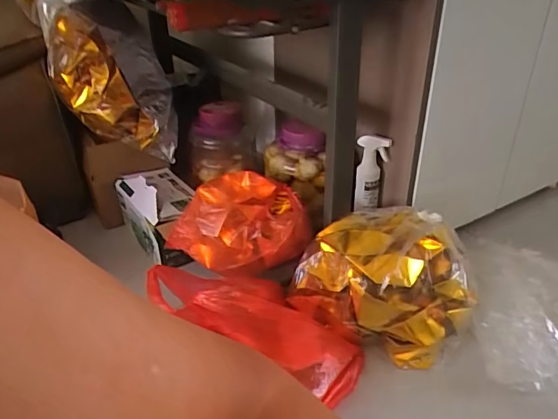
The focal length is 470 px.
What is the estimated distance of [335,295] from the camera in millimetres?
967

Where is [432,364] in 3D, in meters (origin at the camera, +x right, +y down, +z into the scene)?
(0.308, 0.310, 0.949)

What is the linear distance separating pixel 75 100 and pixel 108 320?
3.632 feet

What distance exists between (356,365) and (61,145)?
3.108ft

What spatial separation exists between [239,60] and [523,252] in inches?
32.76

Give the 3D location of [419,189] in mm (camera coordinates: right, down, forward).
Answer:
(370, -53, 1249)

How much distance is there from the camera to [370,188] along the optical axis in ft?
3.832

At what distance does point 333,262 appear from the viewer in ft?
3.190

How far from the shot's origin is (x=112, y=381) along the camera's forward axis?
21.6 cm

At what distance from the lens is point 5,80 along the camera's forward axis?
3.912 feet

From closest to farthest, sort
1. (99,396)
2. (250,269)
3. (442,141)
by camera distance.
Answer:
1. (99,396)
2. (250,269)
3. (442,141)

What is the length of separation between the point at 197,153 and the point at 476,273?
0.752 metres

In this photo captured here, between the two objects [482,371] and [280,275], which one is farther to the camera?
[280,275]

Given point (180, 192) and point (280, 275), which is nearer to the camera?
point (280, 275)

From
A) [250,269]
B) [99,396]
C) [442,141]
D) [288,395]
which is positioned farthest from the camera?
[442,141]

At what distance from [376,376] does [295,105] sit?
593mm

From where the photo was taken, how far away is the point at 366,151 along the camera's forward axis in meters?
1.162

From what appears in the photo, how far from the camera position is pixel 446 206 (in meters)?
1.302

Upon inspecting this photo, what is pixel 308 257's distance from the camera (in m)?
0.990

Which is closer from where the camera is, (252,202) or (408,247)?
(408,247)

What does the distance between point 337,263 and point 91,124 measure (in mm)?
745

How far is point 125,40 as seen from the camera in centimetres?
109.3

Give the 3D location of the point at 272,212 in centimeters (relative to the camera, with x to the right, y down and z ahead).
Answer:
(-1.6, 0.7, 105.7)
